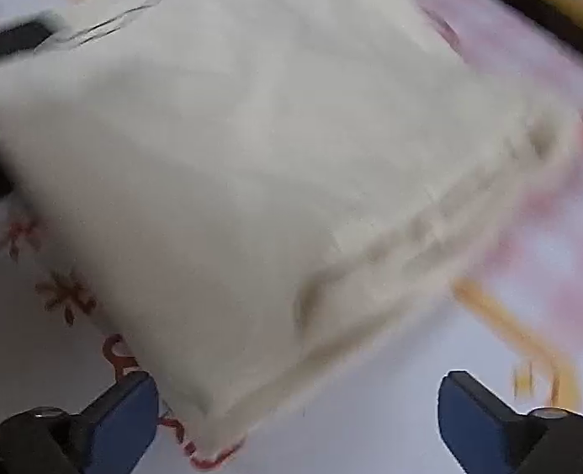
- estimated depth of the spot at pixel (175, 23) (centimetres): 32.3
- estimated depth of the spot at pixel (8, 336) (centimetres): 21.0
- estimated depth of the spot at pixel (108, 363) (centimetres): 21.4
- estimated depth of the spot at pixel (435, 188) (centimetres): 28.5
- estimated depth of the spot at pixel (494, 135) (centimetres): 32.3
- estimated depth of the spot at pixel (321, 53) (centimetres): 34.0
